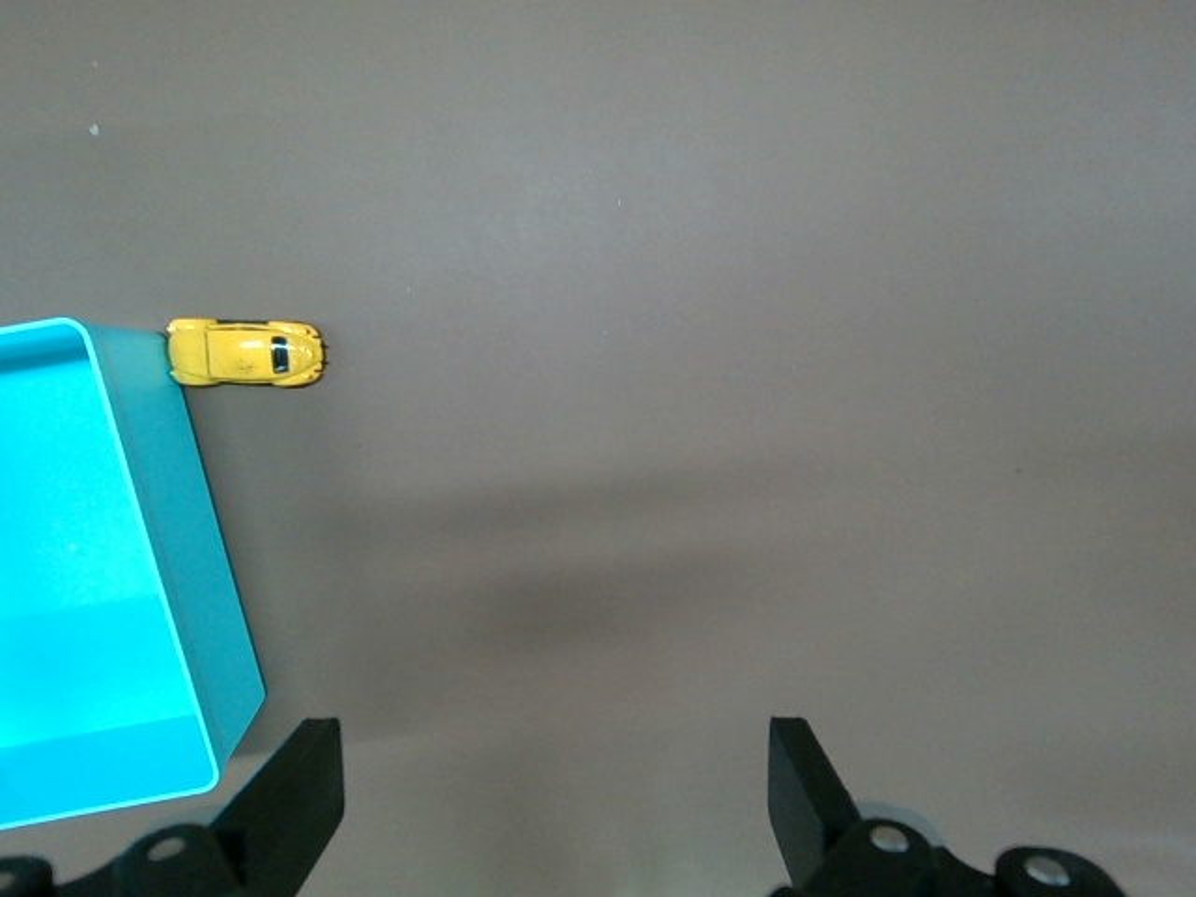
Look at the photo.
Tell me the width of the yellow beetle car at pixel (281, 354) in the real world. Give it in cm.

about 4.4 cm

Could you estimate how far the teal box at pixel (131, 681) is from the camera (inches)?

about 23.0 in

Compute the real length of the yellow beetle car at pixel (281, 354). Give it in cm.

about 10.7 cm

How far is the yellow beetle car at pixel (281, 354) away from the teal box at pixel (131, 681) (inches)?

about 12.1 in

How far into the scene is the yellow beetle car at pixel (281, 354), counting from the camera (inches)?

about 20.2 in

